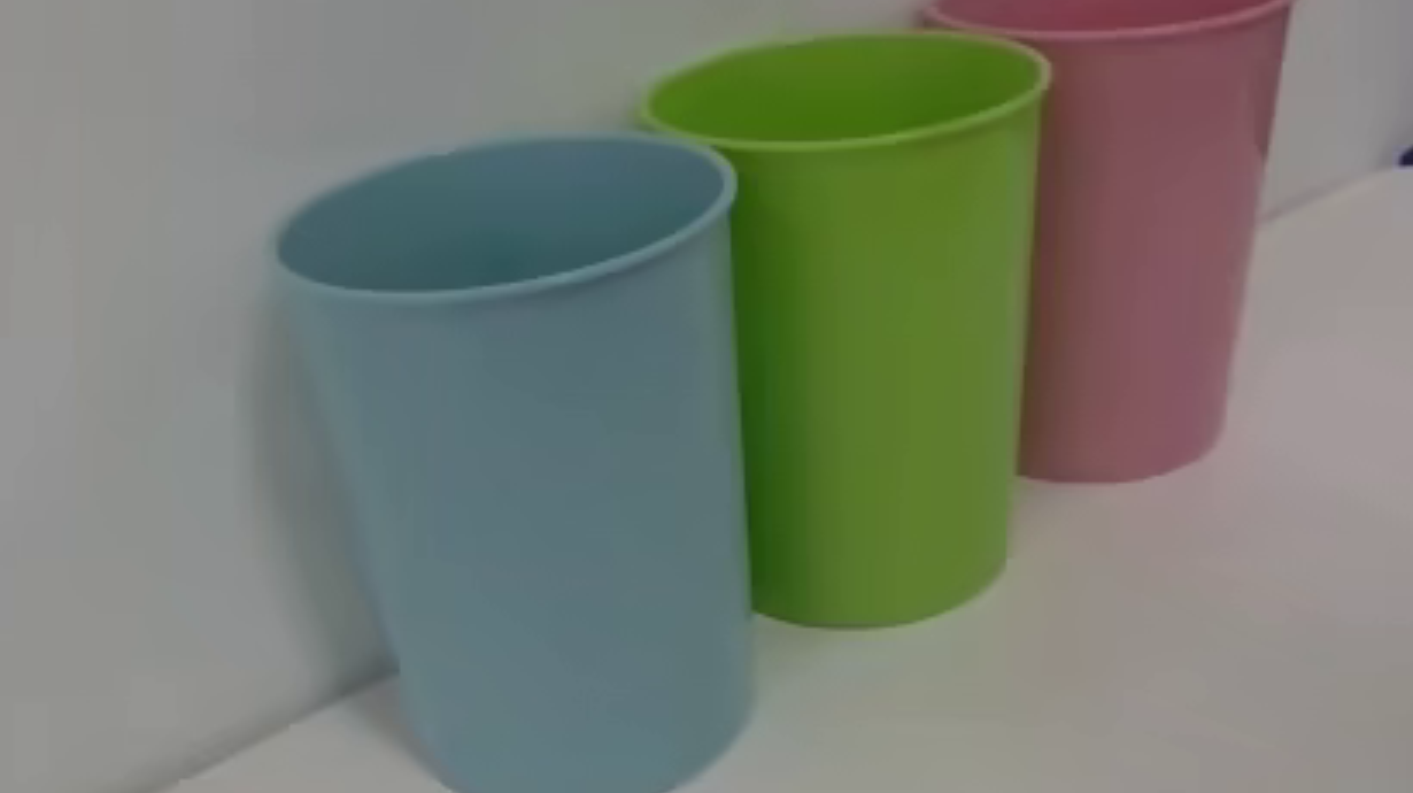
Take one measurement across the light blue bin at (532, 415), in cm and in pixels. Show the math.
Actual span ≈ 14.5 cm
Opposite edges: (348, 483), (740, 468)
Span in pixels = sqrt((740 - 348)^2 + (483 - 468)^2) = 392 px
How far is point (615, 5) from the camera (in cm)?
56.5
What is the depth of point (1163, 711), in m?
0.547
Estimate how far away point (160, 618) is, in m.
0.557
